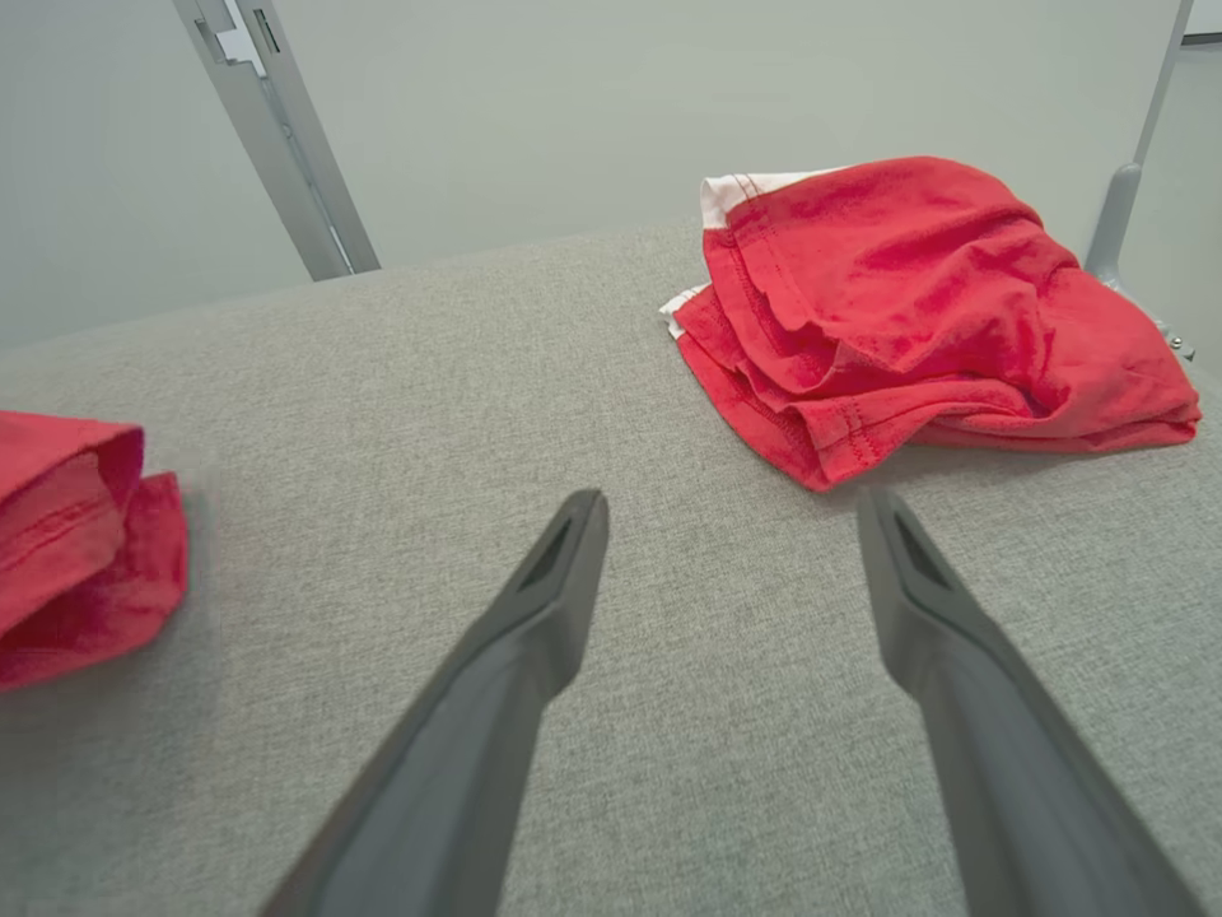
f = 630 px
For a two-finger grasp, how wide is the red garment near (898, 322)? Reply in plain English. Probably around 182 mm.
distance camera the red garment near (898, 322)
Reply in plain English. 213 mm from the camera.
